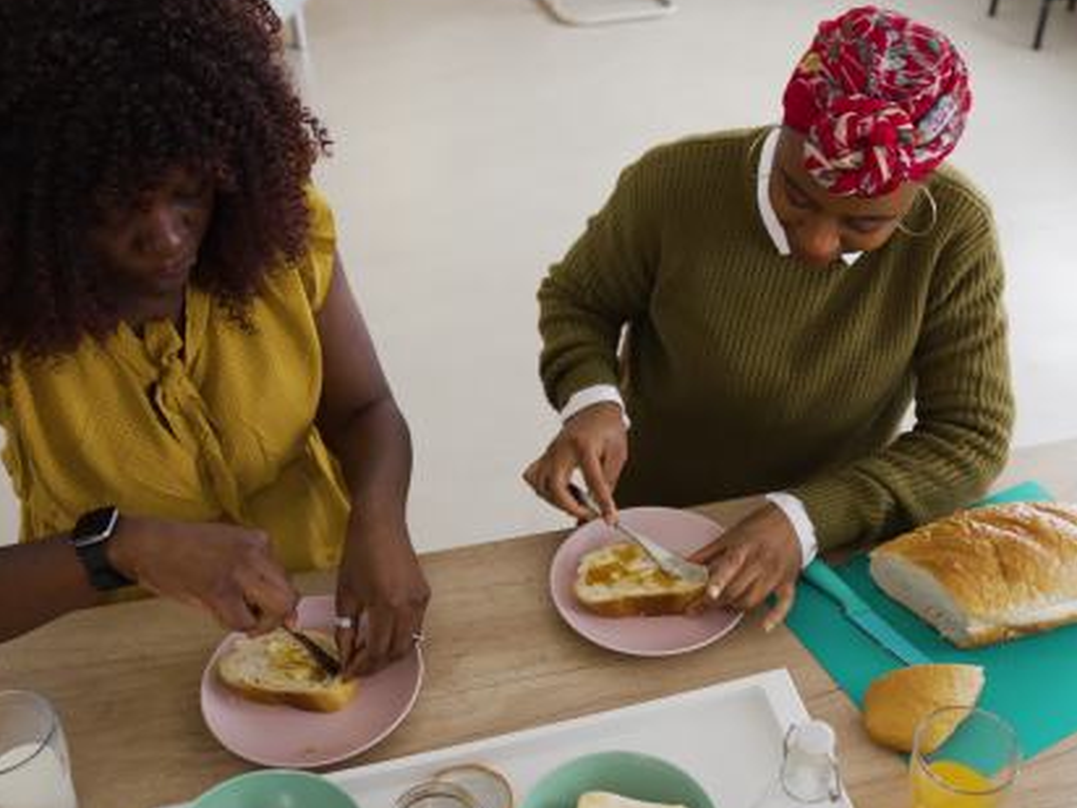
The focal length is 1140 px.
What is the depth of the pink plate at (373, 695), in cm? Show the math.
Opposite edges: (201, 681), (423, 681)
True size ≈ 20.9 cm
Size in the image = 423 − 201 = 222 px
Depth = focal length × true size ÷ size in the image = 1140 × 20.9 ÷ 222 = 107.3 cm
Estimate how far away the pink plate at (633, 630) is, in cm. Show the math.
Opposite edges: (557, 613), (743, 613)
True size ≈ 19.4 cm
Size in the image = 743 − 557 = 186 px
Depth = focal length × true size ÷ size in the image = 1140 × 19.4 ÷ 186 = 118.9 cm
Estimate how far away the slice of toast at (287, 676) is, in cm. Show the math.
Opposite edges: (215, 661), (357, 685)
True size ≈ 13.8 cm
Size in the image = √((357 − 215)² + (685 − 661)²) = 144 px
Depth = focal length × true size ÷ size in the image = 1140 × 13.8 ÷ 144 = 109.2 cm
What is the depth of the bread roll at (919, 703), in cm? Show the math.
Opposite edges: (869, 739), (977, 665)
True size ≈ 12.2 cm
Size in the image = √((977 − 869)² + (739 − 665)²) = 131 px
Depth = focal length × true size ÷ size in the image = 1140 × 12.2 ÷ 131 = 106.2 cm
